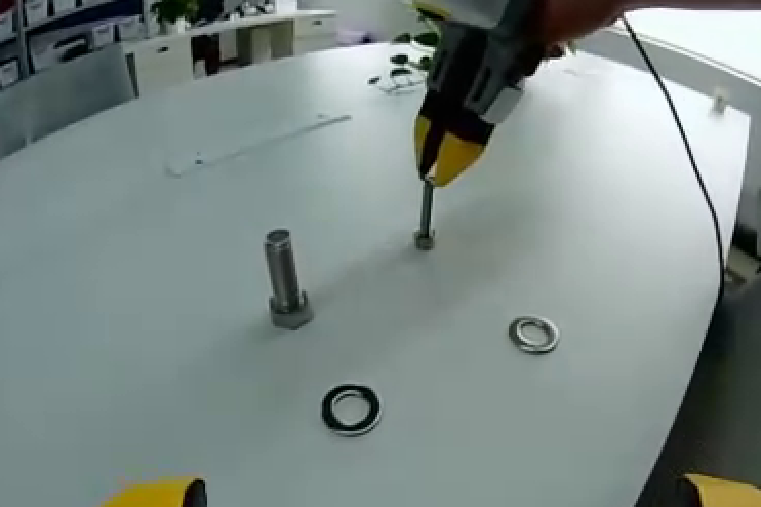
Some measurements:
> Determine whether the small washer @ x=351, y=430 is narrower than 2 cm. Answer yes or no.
no
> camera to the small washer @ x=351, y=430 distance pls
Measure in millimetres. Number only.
228
